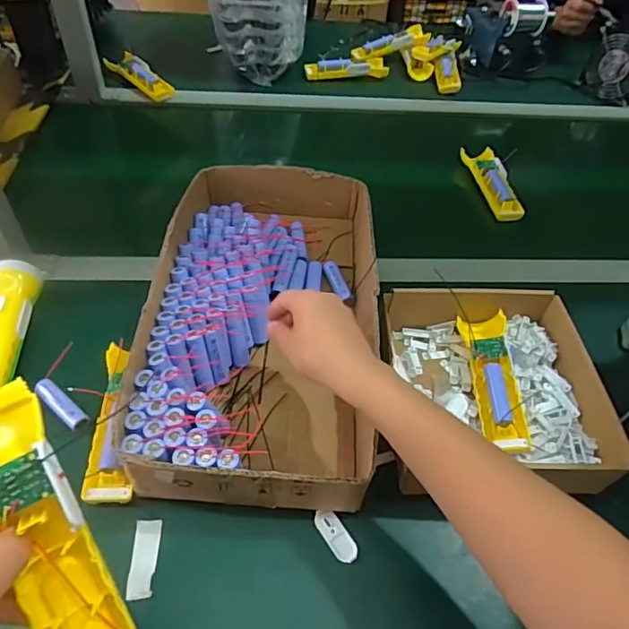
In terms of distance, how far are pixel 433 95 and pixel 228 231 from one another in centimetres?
62.6

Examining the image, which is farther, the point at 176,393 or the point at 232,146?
the point at 232,146

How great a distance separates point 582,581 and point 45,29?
1.070 meters

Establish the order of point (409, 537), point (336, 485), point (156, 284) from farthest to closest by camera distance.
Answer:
point (156, 284) → point (409, 537) → point (336, 485)

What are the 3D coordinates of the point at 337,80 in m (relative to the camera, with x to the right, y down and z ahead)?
(0.046, -0.468, 1.031)

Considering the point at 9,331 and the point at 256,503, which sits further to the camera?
the point at 9,331

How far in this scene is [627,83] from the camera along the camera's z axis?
1.008 metres

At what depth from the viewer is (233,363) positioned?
548mm

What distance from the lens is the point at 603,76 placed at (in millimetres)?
1032

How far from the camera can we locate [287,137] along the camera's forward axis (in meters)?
1.171

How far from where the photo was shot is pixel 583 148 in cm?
123.7

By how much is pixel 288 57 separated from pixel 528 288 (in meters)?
0.680

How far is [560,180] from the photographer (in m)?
1.337

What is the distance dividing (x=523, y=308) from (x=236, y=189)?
1.302 ft

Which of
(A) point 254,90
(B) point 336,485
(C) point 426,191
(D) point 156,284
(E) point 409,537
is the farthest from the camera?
(C) point 426,191

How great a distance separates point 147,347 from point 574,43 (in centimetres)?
121.4

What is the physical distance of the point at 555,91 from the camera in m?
1.061

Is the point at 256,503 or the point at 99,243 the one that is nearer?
the point at 256,503

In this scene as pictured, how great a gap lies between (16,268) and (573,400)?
624mm

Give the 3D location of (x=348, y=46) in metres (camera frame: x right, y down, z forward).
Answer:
(0.077, -0.597, 1.150)

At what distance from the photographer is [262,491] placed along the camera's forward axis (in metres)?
0.437

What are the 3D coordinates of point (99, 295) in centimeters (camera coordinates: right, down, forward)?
(-26.1, -2.3, 62.8)

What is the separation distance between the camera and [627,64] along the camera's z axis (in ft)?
3.264
